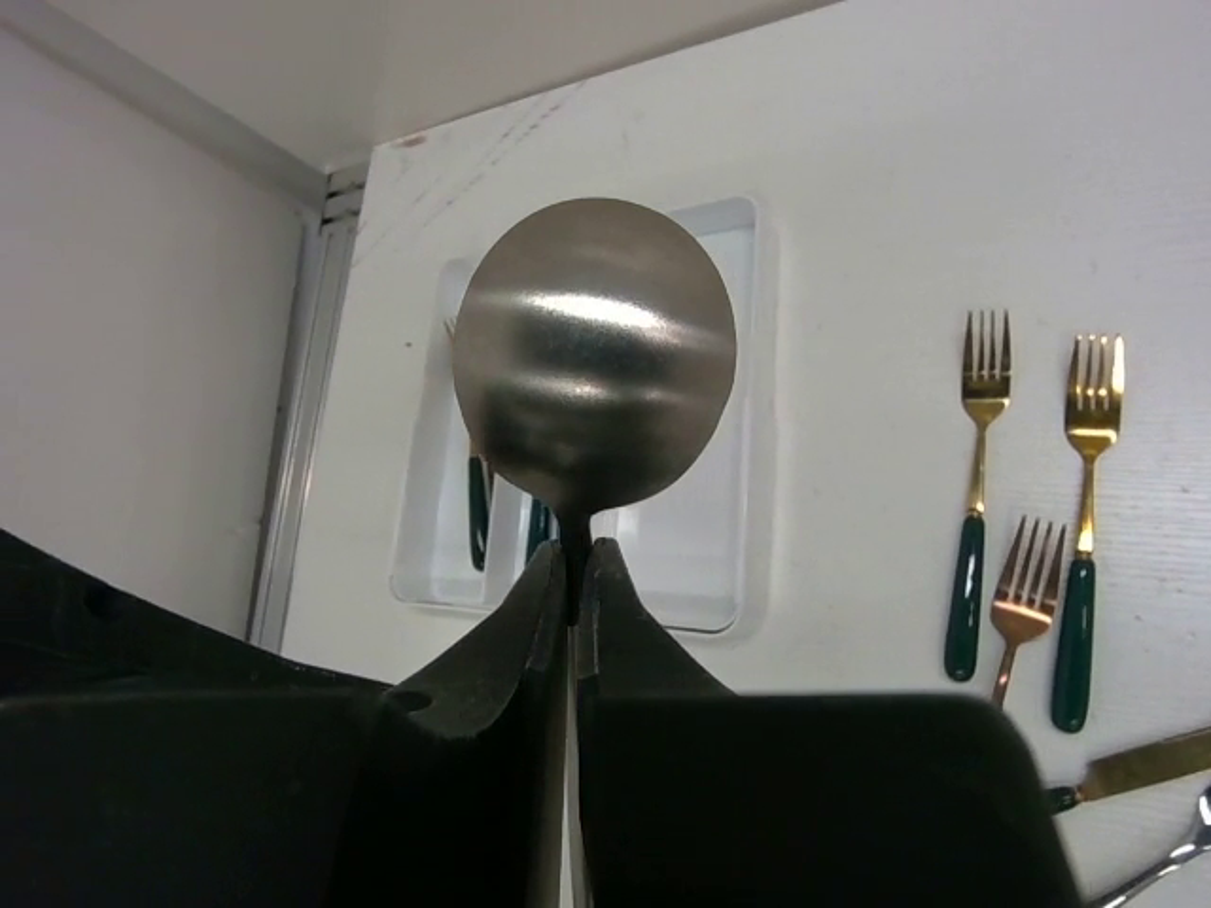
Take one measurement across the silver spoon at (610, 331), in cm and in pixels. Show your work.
Physical size ≈ 5.1 cm
Endpoints: (502, 475), (685, 232)
Size in pixels = √((685 - 502)² + (475 - 232)²) = 304 px
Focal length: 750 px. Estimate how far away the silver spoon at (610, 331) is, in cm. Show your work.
Depth = focal length · physical size / size in pixels = 750 · 5.1 / 304 = 12.6 cm
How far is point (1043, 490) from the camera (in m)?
0.374
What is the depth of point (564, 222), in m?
0.123
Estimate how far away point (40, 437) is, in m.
0.603
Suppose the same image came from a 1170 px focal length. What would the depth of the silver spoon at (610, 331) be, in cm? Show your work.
Depth = focal length · physical size / size in pixels = 1170 · 5.1 / 304 = 19.6 cm
